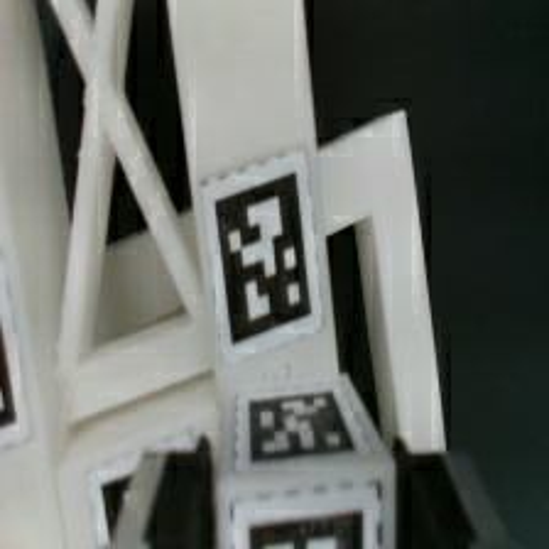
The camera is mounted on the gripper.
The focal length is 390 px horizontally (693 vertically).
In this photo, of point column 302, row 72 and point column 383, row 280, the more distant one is point column 383, row 280.
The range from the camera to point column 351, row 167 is 16.2 cm.
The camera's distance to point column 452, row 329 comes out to 20.1 cm.
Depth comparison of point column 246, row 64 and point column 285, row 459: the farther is point column 246, row 64.
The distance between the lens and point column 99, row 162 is 10.6 cm.
